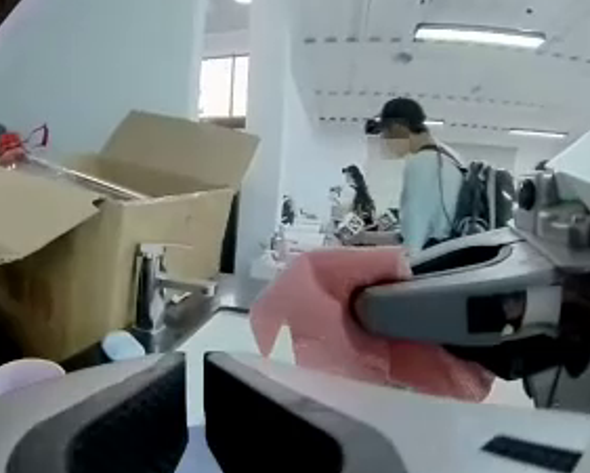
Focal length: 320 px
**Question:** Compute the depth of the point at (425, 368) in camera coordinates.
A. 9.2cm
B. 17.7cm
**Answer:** B

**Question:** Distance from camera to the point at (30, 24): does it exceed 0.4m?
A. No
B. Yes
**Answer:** B

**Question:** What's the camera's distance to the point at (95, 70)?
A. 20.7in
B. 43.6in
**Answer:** B

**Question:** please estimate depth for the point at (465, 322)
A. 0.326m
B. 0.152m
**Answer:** B

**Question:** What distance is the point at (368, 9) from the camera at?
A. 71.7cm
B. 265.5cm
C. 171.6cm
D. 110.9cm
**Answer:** B

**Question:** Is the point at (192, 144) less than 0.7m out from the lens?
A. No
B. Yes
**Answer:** A

